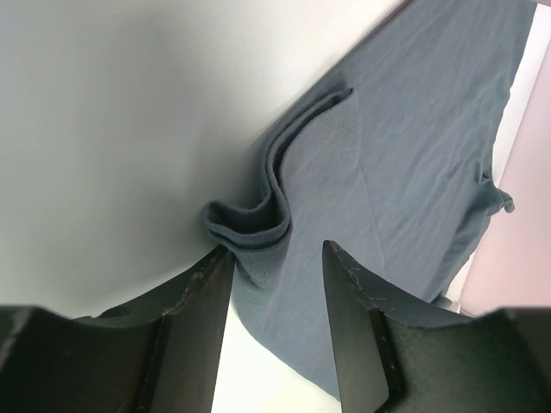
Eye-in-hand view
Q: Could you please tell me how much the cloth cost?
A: I'm afraid the photo can't tell me what the cloth cost.
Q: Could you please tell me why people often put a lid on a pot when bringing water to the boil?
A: A lid keeps heat and steam in, so the water boils sooner.
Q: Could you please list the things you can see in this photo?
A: Grey fabric, black gripper fingers, a pale surface
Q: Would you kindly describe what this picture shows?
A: A black two-fingered gripper is positioned over a rumpled piece of grey fabric lying on a pale surface.
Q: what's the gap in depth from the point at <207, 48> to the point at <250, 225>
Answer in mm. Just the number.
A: 37
